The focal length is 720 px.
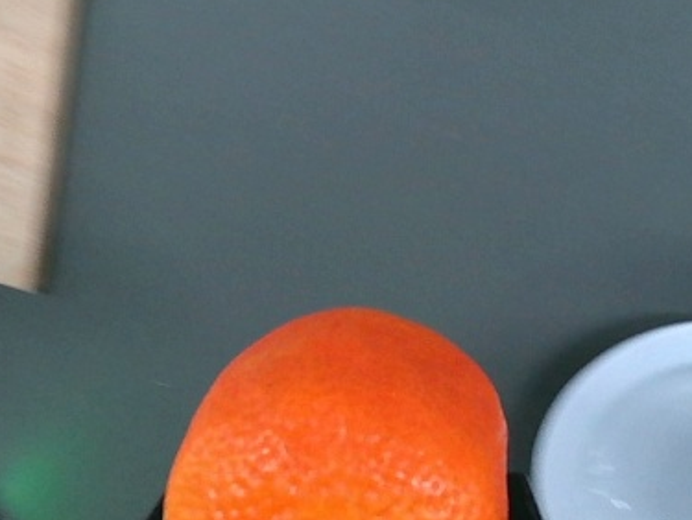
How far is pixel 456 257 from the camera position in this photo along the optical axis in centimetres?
47.3

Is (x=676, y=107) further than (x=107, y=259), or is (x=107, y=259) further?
(x=107, y=259)

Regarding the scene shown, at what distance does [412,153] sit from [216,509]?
0.362 meters

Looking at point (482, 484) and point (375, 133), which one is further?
point (375, 133)

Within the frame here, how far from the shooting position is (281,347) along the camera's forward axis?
139mm

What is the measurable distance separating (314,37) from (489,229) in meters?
0.165

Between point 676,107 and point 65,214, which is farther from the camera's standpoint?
point 65,214

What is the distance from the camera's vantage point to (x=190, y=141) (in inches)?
18.87

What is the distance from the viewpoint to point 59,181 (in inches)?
19.73

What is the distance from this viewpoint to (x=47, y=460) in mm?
569

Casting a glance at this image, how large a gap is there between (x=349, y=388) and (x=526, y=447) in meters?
0.414

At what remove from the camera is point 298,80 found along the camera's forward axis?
1.500 feet

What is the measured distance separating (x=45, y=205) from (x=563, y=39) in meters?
0.357

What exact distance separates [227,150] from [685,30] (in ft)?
0.964

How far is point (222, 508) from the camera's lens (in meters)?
0.119

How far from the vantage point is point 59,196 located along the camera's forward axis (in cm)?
50.5

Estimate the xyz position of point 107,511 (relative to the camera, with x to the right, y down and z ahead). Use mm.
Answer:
(-187, 199, 575)

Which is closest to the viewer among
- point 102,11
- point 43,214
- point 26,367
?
point 102,11

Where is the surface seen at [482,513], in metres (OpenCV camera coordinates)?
(0.024, 0.044, 0.122)

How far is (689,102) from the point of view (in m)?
0.422

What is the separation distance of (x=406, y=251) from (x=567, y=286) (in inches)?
4.30

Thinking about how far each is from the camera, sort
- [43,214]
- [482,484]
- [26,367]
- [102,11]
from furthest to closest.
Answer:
1. [26,367]
2. [43,214]
3. [102,11]
4. [482,484]

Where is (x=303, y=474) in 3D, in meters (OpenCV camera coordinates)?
(-0.007, 0.035, 0.117)
